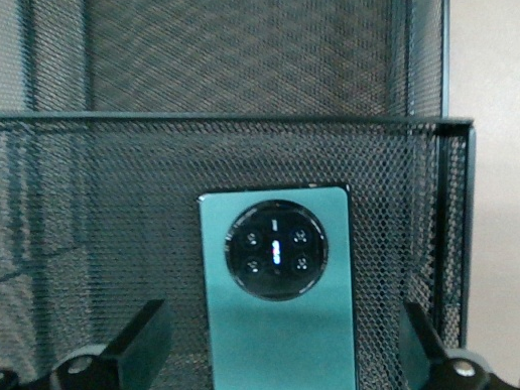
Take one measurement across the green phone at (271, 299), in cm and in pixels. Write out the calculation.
Real size: about 6.8 cm
Opposite edges: (207, 303), (352, 296)
Size in pixels = sqrt((352 - 207)^2 + (303 - 296)^2) = 145 px
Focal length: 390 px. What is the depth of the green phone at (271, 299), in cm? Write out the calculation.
Distance = focal length * real size / size in pixels = 390 * 6.8 / 145 = 18.3 cm
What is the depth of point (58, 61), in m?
0.269
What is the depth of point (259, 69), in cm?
30.6
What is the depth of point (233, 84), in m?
0.306
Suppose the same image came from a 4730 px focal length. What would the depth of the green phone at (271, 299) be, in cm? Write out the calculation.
Distance = focal length * real size / size in pixels = 4730 * 6.8 / 145 = 221.8 cm
